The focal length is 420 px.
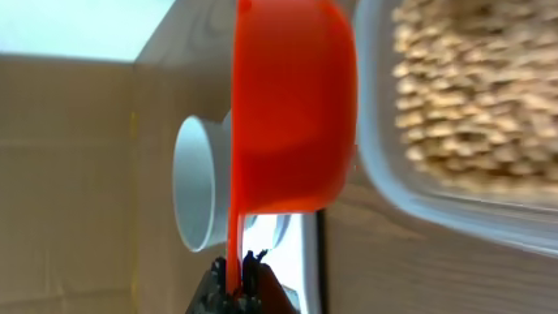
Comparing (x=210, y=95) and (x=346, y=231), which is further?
(x=210, y=95)

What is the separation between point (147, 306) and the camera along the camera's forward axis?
37.35 inches

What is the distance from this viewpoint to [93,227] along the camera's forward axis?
1054 mm

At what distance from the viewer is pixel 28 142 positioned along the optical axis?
989mm

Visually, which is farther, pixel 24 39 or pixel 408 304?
pixel 24 39

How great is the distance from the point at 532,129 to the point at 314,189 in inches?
3.70

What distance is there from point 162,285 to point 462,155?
762mm

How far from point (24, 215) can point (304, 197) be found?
109.1cm

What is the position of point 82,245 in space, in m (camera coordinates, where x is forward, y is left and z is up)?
(1.040, 0.505, -0.229)

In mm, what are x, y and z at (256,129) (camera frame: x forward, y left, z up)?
(94, 5, 6)

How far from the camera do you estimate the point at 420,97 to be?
18.4 cm

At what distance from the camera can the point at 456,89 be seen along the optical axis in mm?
173

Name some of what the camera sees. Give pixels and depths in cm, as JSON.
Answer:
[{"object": "beans", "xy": [518, 60], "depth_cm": 15.5}, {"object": "bowl", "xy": [198, 181], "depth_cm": 42.9}, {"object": "scoop", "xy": [290, 111], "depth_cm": 9.5}]

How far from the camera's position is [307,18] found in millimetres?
102

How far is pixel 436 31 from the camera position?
17.7 centimetres

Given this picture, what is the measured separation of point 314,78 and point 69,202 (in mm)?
1088

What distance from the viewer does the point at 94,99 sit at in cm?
106.4

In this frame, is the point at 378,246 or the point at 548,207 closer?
the point at 548,207
